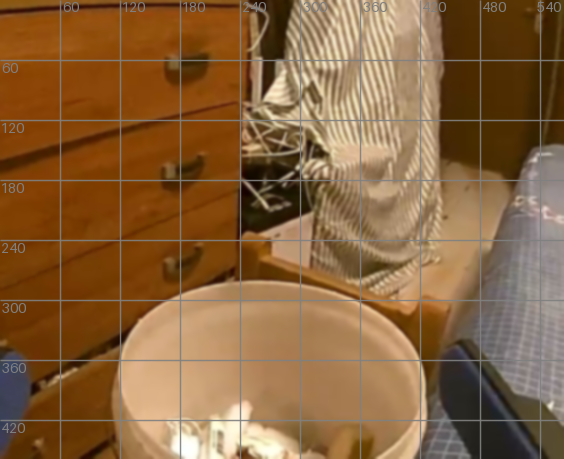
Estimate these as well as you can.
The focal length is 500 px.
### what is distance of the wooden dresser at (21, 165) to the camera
57.5 centimetres

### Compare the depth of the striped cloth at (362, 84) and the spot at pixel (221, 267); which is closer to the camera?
the spot at pixel (221, 267)

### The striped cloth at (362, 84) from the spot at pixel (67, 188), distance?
97.7 centimetres

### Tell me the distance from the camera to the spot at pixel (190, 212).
89.6 centimetres

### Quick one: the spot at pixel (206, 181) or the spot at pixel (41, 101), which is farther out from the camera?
the spot at pixel (206, 181)

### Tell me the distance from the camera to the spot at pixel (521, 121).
246.1 centimetres

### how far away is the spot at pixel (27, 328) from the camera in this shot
64.8 centimetres

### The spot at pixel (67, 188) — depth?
65.2 centimetres

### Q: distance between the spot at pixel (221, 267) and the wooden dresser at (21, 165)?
52.7 centimetres

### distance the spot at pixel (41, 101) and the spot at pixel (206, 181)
38.8 centimetres

